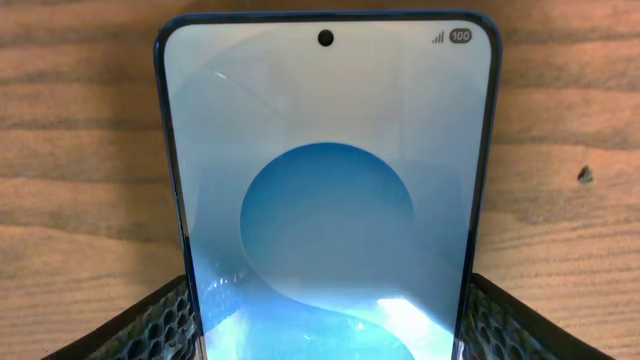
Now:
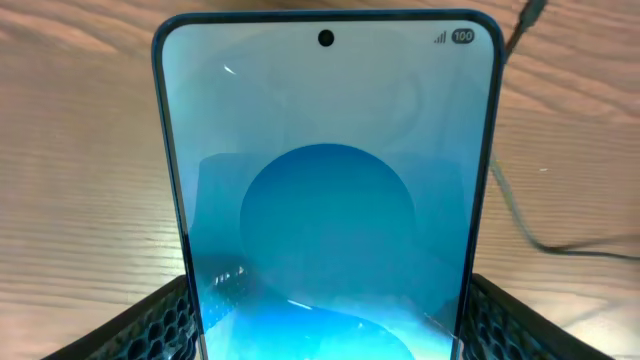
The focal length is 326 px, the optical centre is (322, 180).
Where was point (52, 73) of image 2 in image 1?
out of view
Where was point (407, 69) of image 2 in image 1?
moved
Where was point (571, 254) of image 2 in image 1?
out of view
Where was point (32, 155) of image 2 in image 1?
out of view
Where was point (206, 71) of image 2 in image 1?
moved
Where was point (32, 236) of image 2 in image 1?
out of view
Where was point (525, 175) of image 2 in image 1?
out of view
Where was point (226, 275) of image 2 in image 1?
moved
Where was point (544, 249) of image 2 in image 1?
out of view
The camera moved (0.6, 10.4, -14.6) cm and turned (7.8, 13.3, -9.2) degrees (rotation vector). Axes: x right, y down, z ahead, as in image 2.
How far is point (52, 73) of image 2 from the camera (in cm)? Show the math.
Same point in image 1: out of view, so can't triangulate
Estimated depth ~ 20.4 cm
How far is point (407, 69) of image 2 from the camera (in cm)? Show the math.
Same point in image 1: it moved, so can't triangulate
Estimated depth ~ 7.2 cm
